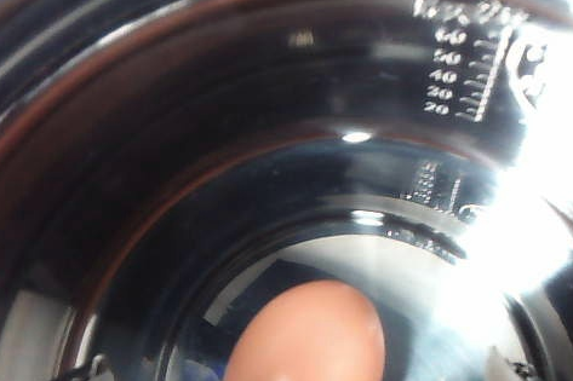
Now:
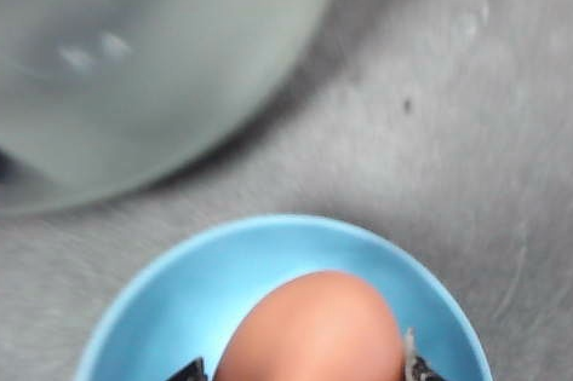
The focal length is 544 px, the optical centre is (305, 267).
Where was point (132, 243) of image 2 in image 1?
out of view
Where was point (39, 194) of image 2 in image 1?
out of view
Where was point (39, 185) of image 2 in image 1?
out of view
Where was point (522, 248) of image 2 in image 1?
out of view
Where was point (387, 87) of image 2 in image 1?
out of view
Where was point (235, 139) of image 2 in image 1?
out of view
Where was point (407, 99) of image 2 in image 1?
out of view
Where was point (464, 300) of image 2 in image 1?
out of view
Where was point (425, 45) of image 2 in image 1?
out of view
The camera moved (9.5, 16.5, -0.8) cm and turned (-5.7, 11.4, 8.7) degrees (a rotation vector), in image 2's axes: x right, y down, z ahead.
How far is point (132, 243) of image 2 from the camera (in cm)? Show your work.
In image 1: out of view, so can't triangulate
Depth by eye: about 21.9 cm
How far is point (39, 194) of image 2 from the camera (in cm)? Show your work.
In image 1: out of view, so can't triangulate
Depth by eye: about 17.0 cm
